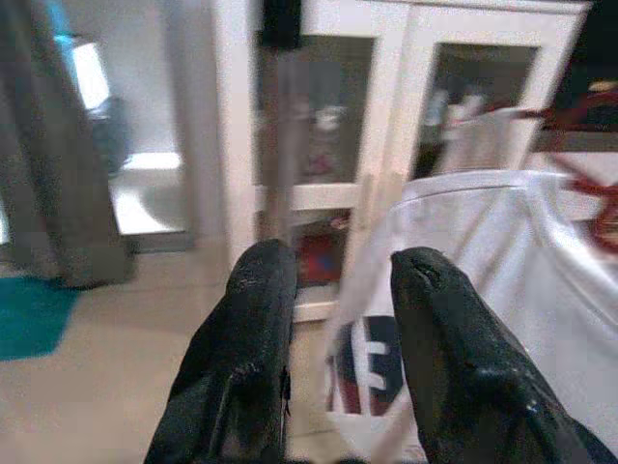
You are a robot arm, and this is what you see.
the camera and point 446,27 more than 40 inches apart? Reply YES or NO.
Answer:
NO
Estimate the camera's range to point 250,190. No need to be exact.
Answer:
33 inches
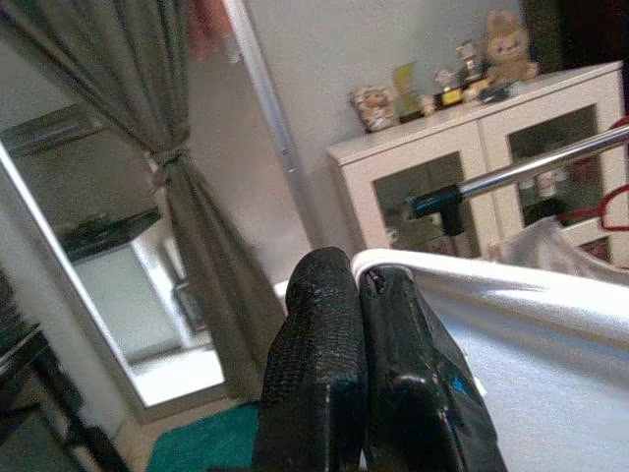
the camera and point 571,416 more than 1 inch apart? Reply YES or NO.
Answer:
YES
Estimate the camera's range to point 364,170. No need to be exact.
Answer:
38 inches
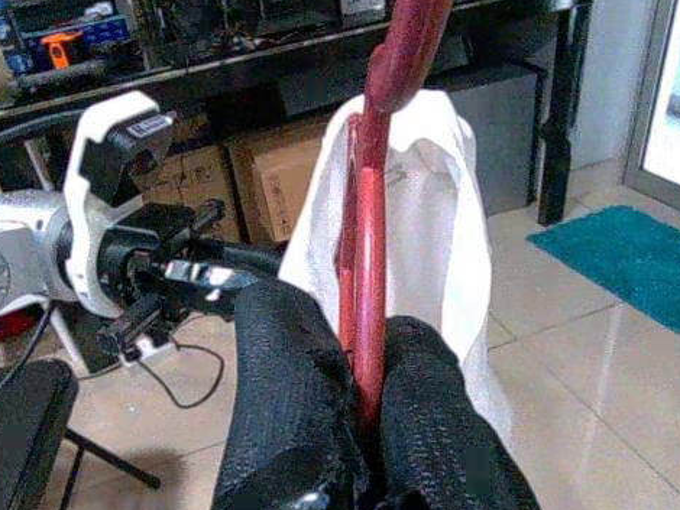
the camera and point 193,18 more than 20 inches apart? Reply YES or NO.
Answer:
YES
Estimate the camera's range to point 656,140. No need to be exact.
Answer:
63 inches
